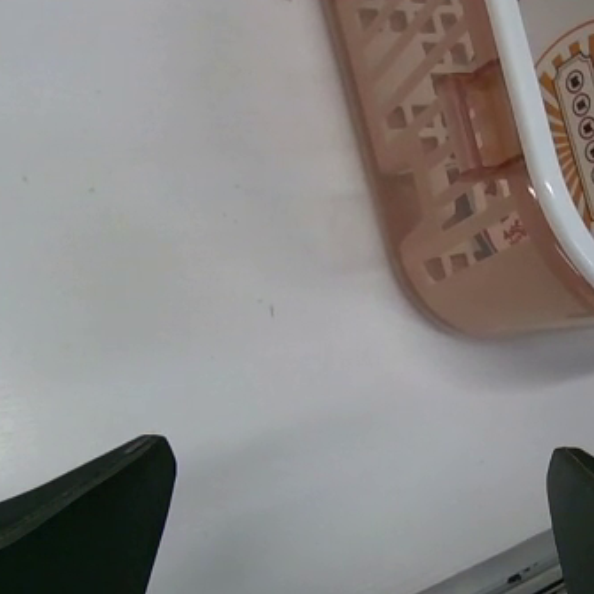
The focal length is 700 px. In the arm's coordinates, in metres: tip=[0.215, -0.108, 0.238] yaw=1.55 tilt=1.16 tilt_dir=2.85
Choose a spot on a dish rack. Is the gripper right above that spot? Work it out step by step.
Dish rack: at (493, 250)
Where the gripper would land: (131, 489)
Gap right in the image ≈ 0.140 m
Gap up in the image ≈ 0.116 m
Image right, in the arm's axes = (cos(yaw), sin(yaw)) = (cos(1.55), sin(1.55)) = (0.021, 1.000)
Image up, in the arm's axes = (-sin(yaw), cos(yaw)) = (-1.000, 0.021)
Move = gap right · image right + gap up · image up = 0.140 · (0.021, 1.000) + 0.116 · (-1.000, 0.021) = (-0.113, 0.142) m
New position = tip + move = (0.215, -0.108) + (-0.113, 0.142) = (0.102, 0.034) m
Length of the move = √((-0.113)² + 0.142²) = 0.181 m
Lined up (within 0.02 m)? 0.181 ≥ 0.02, so no
